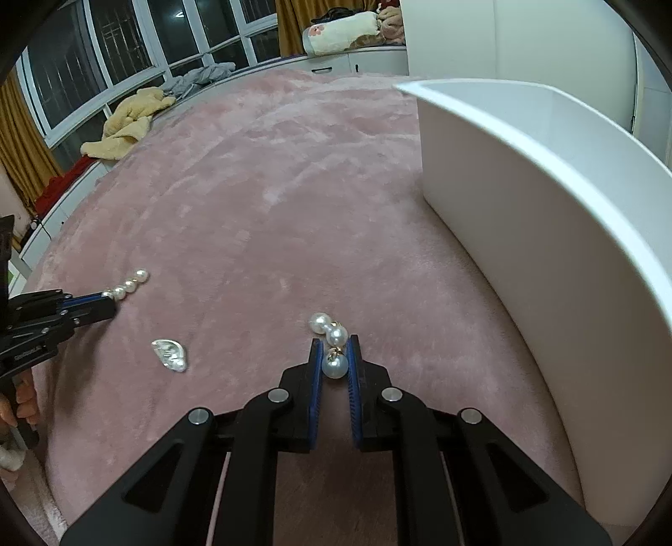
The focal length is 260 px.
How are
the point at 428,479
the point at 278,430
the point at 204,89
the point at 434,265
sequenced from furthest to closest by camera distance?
the point at 204,89
the point at 434,265
the point at 278,430
the point at 428,479

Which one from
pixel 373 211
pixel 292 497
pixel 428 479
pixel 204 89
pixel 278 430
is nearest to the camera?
pixel 428 479

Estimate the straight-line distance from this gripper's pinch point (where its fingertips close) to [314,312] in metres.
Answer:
0.027

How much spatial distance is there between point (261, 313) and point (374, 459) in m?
0.102

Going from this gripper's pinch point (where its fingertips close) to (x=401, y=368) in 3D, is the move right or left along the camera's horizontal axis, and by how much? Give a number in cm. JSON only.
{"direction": "right", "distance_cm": 3.1}

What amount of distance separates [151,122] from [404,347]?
178.6 centimetres

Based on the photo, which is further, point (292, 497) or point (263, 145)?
point (263, 145)

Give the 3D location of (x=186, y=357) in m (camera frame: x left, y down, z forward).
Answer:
(0.096, 0.050, 0.141)

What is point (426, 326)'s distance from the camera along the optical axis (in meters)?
0.131

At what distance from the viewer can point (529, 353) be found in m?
0.110

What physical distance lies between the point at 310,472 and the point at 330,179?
0.219 m

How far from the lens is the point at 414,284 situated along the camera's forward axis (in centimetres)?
14.7

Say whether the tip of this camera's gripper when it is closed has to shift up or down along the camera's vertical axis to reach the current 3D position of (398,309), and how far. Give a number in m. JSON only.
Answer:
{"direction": "up", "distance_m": 0.020}

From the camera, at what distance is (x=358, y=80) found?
44.3 centimetres

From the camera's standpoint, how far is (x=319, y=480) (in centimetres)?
9.5

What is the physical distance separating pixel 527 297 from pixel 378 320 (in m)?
0.081

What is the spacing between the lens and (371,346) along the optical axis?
12.9 centimetres

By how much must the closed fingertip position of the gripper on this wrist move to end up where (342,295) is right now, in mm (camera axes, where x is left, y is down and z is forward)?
(-3, -27, 19)

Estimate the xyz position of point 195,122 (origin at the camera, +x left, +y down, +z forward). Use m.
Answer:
(0.238, -0.264, 0.329)

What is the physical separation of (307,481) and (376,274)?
122 millimetres

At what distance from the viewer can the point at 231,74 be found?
1.414 metres

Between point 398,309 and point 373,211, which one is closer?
point 398,309

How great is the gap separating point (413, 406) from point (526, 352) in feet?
0.307

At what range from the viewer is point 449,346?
0.122 metres

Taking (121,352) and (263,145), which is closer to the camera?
(121,352)

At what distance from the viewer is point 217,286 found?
0.170m

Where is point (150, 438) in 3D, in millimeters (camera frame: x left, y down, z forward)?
(121, 103, 110)
